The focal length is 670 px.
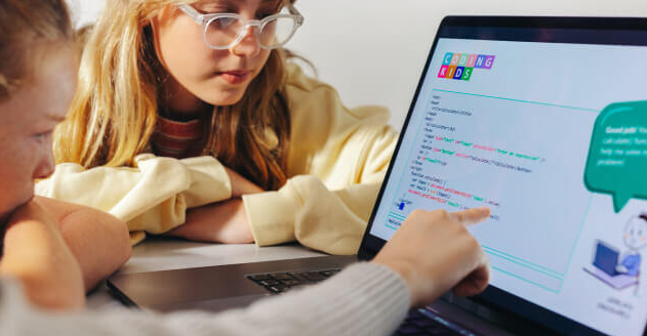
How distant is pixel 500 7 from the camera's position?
1.41 metres

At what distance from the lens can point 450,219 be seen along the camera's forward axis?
1.76 ft

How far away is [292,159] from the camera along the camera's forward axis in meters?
1.08

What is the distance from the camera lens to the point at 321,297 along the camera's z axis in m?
0.42

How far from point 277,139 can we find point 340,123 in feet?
0.34

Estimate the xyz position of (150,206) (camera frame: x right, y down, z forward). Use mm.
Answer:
(-203, 45, 797)

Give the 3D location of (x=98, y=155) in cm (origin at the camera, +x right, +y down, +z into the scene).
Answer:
(-32, -2, 97)

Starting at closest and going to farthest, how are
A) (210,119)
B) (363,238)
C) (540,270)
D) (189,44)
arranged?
(540,270)
(363,238)
(189,44)
(210,119)

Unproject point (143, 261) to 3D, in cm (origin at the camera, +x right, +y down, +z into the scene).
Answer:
(-19, 10, 73)

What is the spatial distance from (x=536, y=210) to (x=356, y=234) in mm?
300

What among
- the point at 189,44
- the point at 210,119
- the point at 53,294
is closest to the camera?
the point at 53,294

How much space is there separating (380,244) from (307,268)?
0.08 meters

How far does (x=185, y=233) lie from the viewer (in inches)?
33.2

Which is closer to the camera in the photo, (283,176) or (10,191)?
(10,191)

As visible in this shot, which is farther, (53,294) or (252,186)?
(252,186)

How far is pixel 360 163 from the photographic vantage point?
101 cm

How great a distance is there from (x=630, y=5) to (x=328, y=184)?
0.84m

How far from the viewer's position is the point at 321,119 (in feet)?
3.57

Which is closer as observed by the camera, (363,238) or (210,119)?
(363,238)

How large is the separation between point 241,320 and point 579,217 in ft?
0.88

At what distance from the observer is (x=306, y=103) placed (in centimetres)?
111

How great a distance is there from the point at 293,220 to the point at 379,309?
0.41 m

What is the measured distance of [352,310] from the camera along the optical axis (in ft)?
1.36
